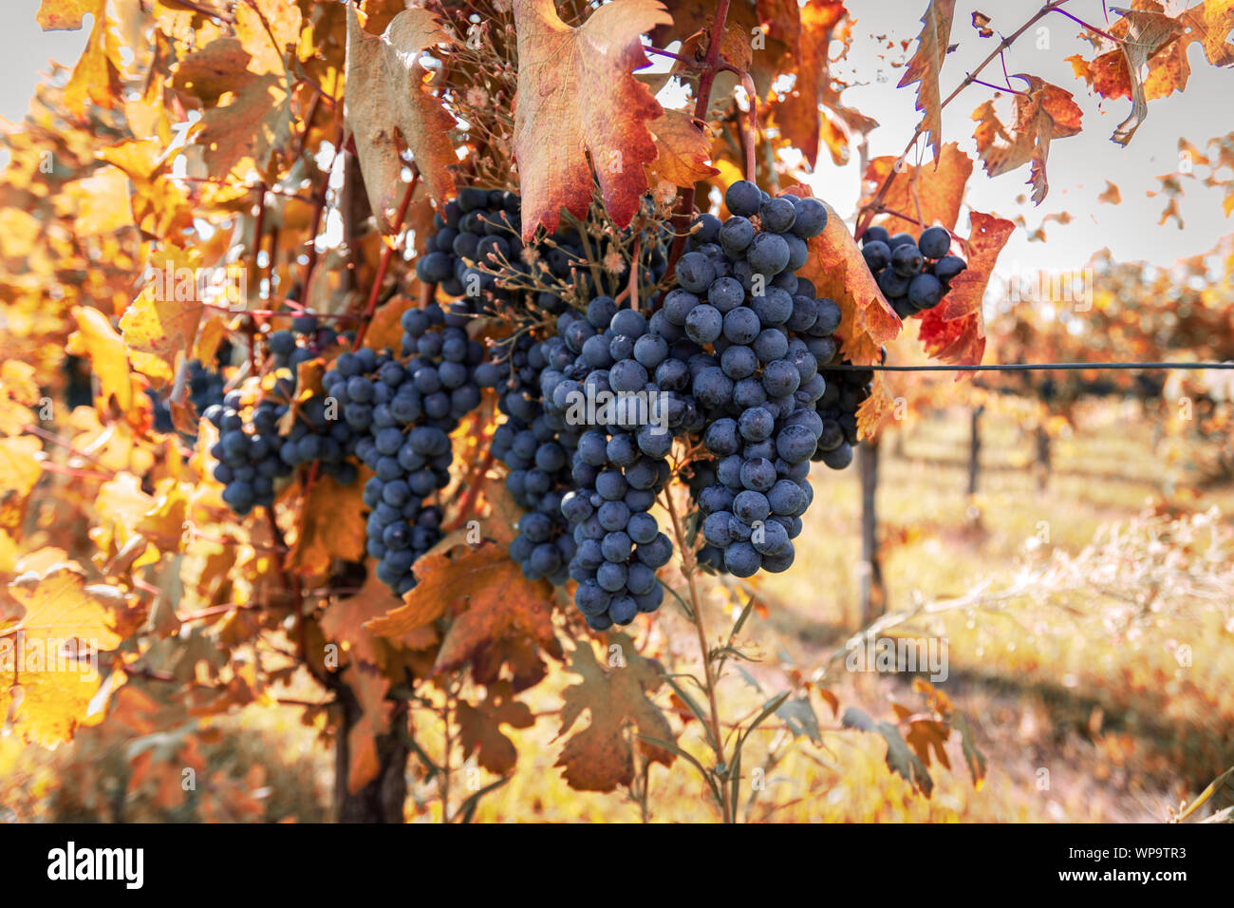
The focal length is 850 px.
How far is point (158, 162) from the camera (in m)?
0.57
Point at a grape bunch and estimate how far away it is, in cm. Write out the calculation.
Pixel: (754, 369)
Edges: (751, 184), (754, 570)
Span in the image = sqrt((754 - 751)^2 + (570 - 184)^2) = 386 px
Actual span ≈ 17.9 cm
Depth = focal length * actual span / span in the image = 850 * 17.9 / 386 = 39.4 cm
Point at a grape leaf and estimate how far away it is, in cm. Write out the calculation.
Pixel: (850, 290)
Edges: (802, 187), (877, 361)
Span in the image = sqrt((877 - 802)^2 + (361 - 187)^2) = 189 px
Actual span ≈ 9.0 cm
Depth = focal length * actual span / span in the image = 850 * 9.0 / 189 = 40.5 cm
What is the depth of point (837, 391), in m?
0.48
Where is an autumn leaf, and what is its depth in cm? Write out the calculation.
Pixel: (966, 296)
Edges: (944, 361), (994, 217)
Span in the image = sqrt((994 - 944)^2 + (361 - 217)^2) = 152 px
Actual span ≈ 8.2 cm
Depth = focal length * actual span / span in the image = 850 * 8.2 / 152 = 45.9 cm
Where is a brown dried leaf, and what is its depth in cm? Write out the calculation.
Pixel: (611, 718)
Edges: (597, 791), (626, 637)
Span in the image = sqrt((626 - 597)^2 + (791 - 637)^2) = 157 px
Actual span ≈ 10.2 cm
Depth = focal length * actual span / span in the image = 850 * 10.2 / 157 = 55.2 cm
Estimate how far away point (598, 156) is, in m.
0.35
